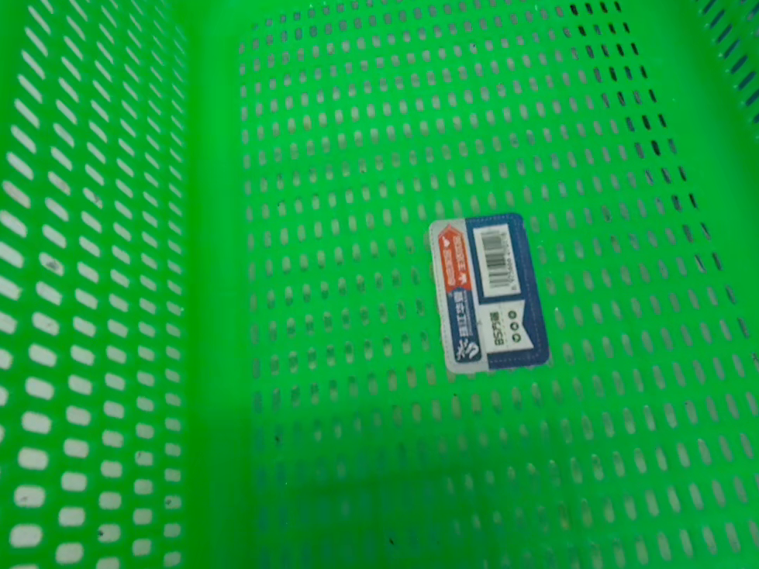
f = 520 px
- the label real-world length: 57 mm
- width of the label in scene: 37 mm
